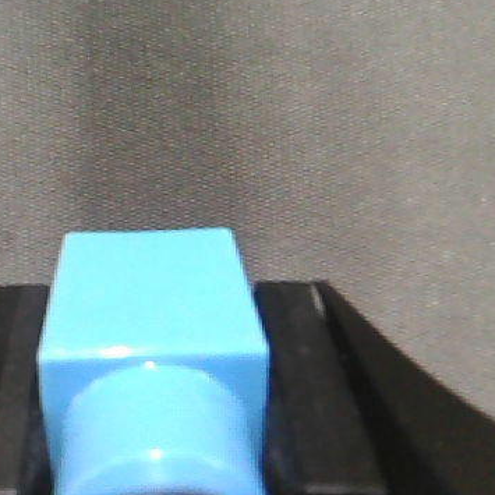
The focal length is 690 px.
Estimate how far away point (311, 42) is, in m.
0.244
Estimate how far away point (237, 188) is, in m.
0.239
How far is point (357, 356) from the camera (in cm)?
8.5
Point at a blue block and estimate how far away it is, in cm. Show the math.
Pixel: (154, 356)
Edges: (39, 367), (268, 367)
Size in pixels = 268 - 39 = 229 px
Real size: about 2.7 cm
Depth = focal length * real size / size in pixels = 690 * 2.7 / 229 = 8.1 cm
